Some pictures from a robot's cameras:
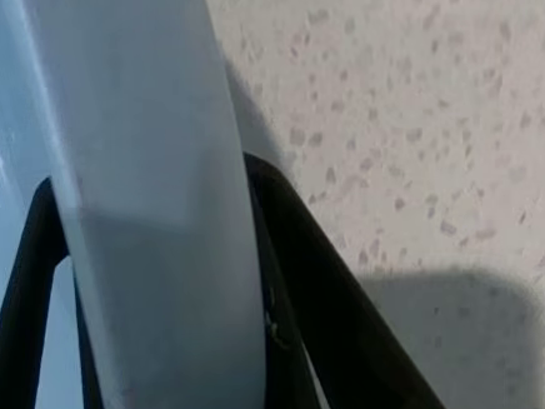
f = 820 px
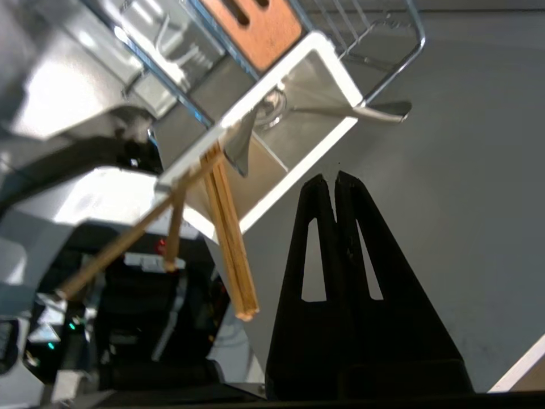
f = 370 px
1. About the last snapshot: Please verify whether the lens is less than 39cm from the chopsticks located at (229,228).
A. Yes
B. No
A. Yes
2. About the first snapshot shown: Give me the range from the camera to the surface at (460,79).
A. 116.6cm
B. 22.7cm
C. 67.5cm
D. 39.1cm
B. 22.7cm
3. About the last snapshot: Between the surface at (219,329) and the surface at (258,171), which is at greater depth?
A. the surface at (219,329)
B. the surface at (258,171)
A. the surface at (219,329)
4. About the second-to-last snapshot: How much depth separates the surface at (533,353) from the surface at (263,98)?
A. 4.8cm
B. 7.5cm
A. 4.8cm
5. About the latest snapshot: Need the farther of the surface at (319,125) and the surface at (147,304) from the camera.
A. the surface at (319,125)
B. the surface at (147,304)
B. the surface at (147,304)
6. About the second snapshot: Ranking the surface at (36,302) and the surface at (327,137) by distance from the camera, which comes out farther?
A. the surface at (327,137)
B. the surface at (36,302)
B. the surface at (36,302)
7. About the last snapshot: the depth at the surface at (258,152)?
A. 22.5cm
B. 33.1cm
B. 33.1cm
